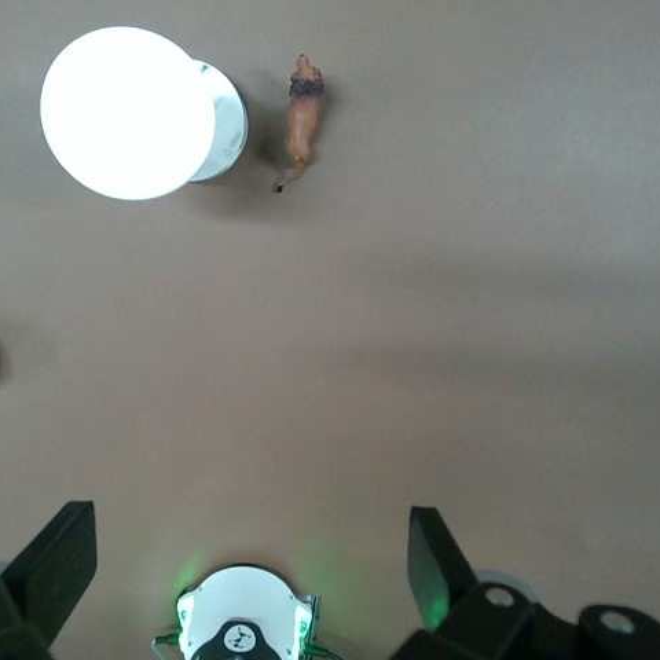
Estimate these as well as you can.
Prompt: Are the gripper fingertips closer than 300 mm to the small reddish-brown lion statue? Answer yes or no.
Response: no

